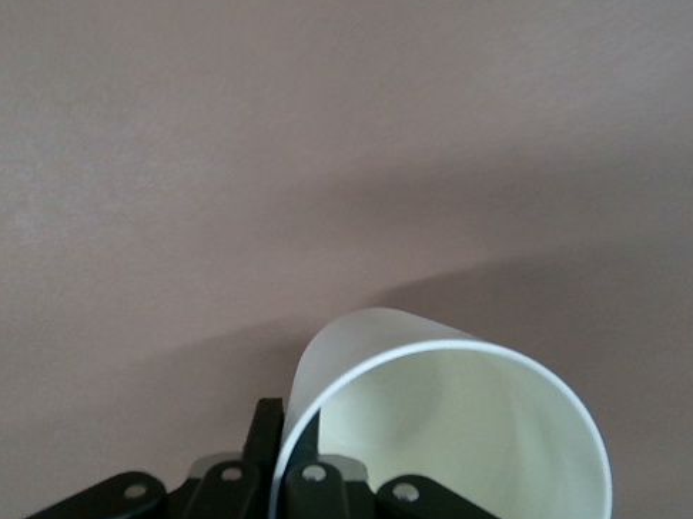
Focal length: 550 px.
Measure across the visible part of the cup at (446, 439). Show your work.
Actual span: about 7.5 cm
Opposite edges: (282, 443), (601, 436)
Apparent span = sqrt((601 - 282)^2 + (443 - 436)^2) = 319 px
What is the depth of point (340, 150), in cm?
24.3
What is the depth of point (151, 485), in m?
0.113
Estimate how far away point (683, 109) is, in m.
0.248
